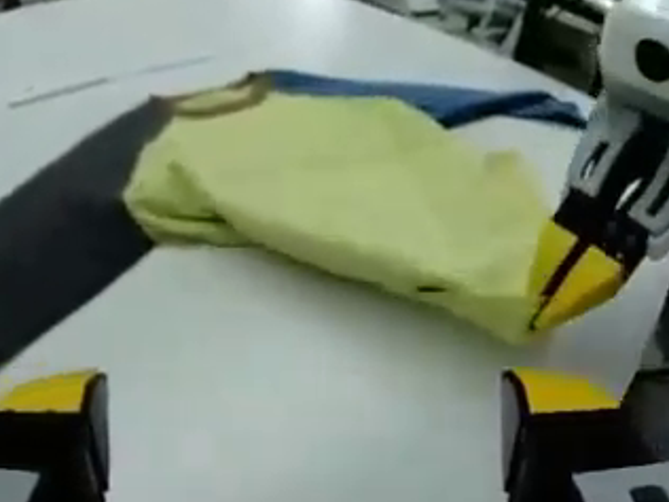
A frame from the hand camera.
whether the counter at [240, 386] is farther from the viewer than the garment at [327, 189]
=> no
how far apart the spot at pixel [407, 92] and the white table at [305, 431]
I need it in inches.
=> roughly 16.4 inches
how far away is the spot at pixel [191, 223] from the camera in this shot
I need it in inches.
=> roughly 11.0 inches
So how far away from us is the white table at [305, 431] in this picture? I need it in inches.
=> roughly 7.8 inches
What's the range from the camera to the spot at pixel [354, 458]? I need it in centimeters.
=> roughly 19.0 centimeters
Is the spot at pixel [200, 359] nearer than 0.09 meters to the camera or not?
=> no
